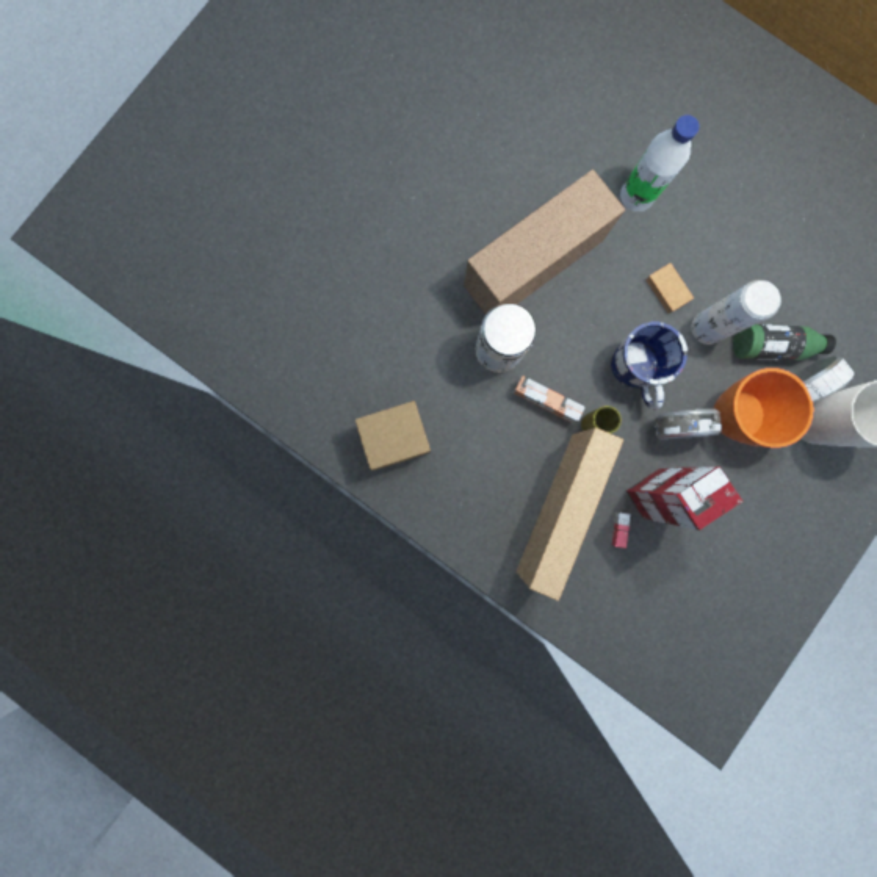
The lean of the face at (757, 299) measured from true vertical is 90 deg.
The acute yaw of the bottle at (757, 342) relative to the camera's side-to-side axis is 2 deg.
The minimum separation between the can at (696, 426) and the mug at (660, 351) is 0.3 inches.
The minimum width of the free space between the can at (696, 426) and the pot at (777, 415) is 0.3 inches.
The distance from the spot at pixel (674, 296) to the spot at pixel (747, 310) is 5.3 inches.
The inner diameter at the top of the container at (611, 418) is 1.4 inches.
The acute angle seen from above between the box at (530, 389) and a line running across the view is 27 deg.
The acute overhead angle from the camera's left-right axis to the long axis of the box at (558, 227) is 37 deg.
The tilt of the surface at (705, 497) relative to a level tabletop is 0 deg.
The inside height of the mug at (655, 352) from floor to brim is 2.8 inches.
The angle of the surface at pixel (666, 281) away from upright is 89 deg.
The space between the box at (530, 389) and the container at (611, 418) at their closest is 0.4 inches.
